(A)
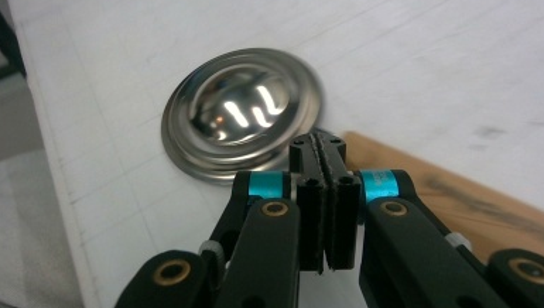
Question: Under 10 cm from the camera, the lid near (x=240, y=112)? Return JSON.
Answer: {"estimate": false}

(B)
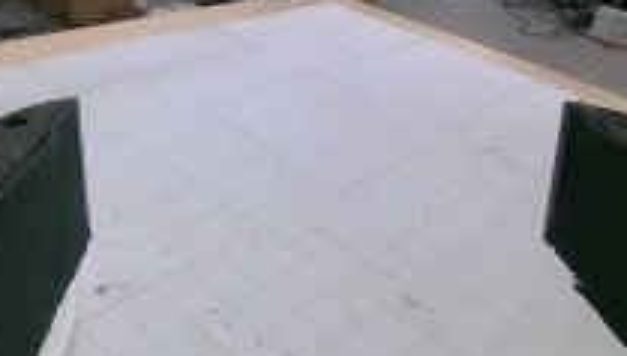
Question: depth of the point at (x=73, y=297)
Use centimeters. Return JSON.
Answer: {"estimate_cm": 27.8}

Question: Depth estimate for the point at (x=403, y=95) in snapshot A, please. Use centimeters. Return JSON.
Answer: {"estimate_cm": 14.0}

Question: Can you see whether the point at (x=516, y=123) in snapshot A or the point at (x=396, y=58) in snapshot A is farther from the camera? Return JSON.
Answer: {"estimate": "point at (x=396, y=58) in snapshot A"}

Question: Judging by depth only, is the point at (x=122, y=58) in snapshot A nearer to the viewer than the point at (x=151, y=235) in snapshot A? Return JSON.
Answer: {"estimate": false}

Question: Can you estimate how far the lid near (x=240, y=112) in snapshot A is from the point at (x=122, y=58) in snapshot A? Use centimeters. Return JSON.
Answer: {"estimate_cm": 8.4}

